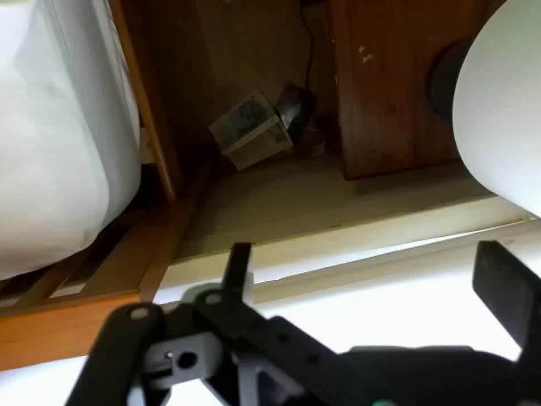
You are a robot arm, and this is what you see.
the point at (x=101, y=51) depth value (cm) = 62.9
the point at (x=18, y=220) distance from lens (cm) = 52.7
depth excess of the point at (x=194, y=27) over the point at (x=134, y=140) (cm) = 48.2
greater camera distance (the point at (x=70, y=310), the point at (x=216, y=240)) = point at (x=216, y=240)
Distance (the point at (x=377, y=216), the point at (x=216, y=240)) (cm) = 29.2
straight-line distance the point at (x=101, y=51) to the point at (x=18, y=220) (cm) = 27.4
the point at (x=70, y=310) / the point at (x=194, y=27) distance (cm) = 98.7
